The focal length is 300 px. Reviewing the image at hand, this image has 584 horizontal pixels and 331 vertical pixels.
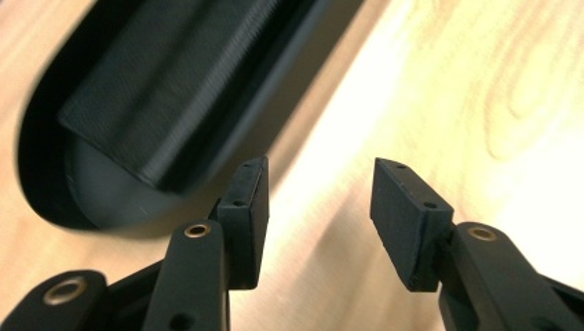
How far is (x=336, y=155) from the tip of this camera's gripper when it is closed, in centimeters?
3.6

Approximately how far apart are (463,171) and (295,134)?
0.258 ft

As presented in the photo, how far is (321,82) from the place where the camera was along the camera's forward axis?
161mm

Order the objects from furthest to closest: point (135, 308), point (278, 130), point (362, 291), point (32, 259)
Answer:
point (32, 259) → point (278, 130) → point (362, 291) → point (135, 308)

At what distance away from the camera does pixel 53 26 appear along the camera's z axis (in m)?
0.261

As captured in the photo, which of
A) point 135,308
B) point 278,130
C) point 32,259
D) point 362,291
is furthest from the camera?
point 32,259

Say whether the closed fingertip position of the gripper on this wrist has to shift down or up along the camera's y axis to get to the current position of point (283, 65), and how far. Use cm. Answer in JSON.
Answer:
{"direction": "up", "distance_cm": 5.3}

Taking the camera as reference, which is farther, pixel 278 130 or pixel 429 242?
pixel 278 130

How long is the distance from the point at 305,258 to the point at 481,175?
8.2cm

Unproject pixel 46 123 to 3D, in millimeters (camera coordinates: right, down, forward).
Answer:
(-153, -26, 185)

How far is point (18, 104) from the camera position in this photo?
9.22 inches

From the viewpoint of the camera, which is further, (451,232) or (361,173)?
(361,173)

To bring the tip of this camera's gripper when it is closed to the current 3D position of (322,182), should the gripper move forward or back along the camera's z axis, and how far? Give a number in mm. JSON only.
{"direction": "forward", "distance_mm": 28}

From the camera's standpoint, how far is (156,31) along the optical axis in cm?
18.1

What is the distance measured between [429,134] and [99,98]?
0.591 ft

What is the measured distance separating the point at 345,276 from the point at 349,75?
10.0 cm

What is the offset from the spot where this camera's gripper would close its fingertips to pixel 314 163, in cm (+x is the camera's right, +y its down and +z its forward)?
(0.1, -0.9, 3.3)

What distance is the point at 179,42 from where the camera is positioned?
0.171 metres

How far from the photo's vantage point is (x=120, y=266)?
156 mm

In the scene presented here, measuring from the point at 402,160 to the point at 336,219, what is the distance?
4.0 cm

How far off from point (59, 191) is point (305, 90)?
15.3 centimetres

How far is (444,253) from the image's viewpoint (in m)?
0.072

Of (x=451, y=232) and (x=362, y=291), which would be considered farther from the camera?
(x=362, y=291)

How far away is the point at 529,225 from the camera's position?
4.44 inches

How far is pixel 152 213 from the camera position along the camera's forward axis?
0.535 feet

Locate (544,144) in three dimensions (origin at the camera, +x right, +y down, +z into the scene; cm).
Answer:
(10.3, -0.9, 12.1)

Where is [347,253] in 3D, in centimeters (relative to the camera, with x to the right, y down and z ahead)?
(2.4, 3.7, 12.8)
